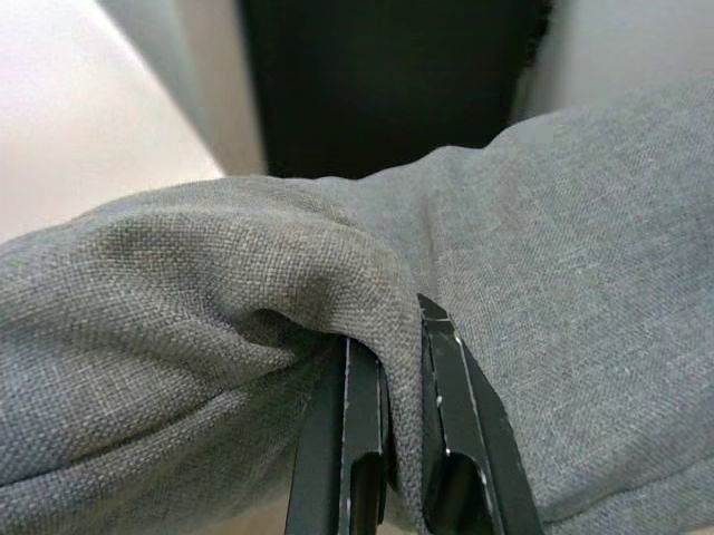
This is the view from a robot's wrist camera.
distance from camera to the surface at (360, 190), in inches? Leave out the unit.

5.9

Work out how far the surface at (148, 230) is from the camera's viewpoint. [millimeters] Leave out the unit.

78

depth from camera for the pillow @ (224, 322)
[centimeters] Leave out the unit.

8.4

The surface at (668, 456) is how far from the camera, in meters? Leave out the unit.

0.088

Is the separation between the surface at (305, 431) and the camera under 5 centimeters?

No

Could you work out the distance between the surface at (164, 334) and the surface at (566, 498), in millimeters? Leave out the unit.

78

